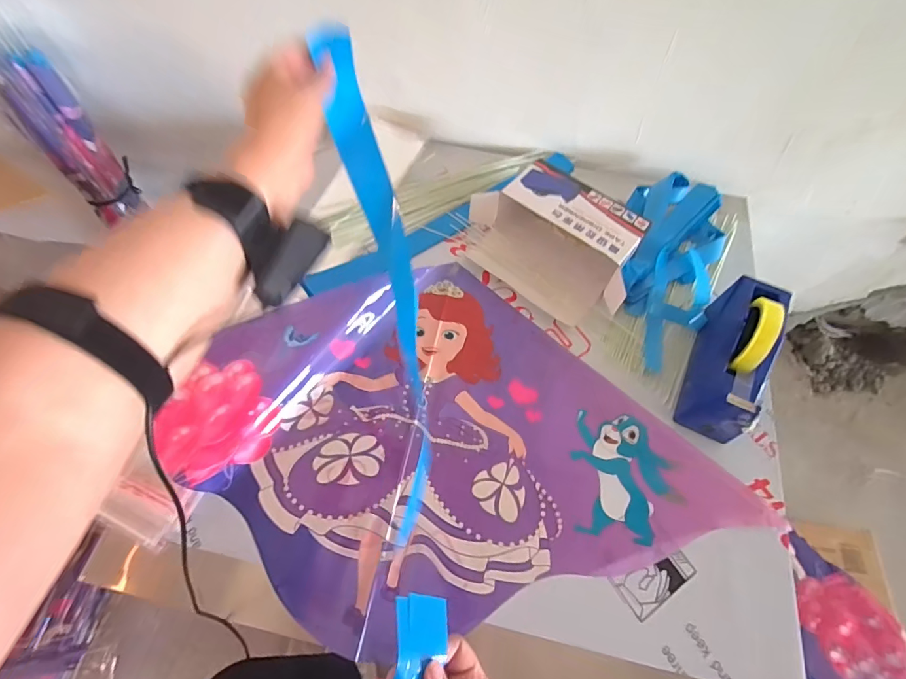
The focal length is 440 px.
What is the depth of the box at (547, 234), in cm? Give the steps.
Edges: (470, 203), (624, 290)
Actual size ≈ 27.2 cm
Size in the image = √((624 − 470)² + (290 − 203)²) = 177 px
Distance = focal length × actual size / size in the image = 440 × 27.2 / 177 = 67.6 cm
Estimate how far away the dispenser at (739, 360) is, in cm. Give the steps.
Edges: (759, 280), (706, 437)
Actual size ≈ 21.5 cm
Size in the image = √((759 − 706)² + (437 − 280)²) = 166 px
Distance = focal length × actual size / size in the image = 440 × 21.5 / 166 = 57.0 cm
